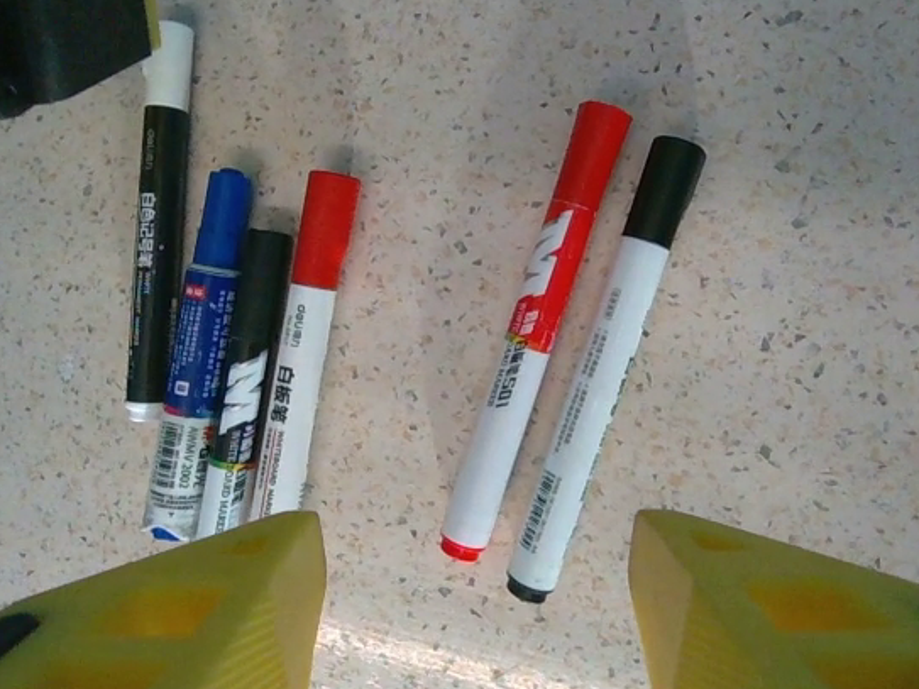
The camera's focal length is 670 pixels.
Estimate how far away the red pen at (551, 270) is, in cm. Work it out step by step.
Physical size ≈ 14.4 cm
Endpoints: (454, 559), (608, 105)
Size in pixels = sqrt((608 - 454)^2 + (559 - 105)^2) = 479 px
Depth = focal length * physical size / size in pixels = 670 * 14.4 / 479 = 20.1 cm
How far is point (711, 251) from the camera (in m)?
0.20
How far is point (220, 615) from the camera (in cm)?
6.3
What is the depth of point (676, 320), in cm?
20.1
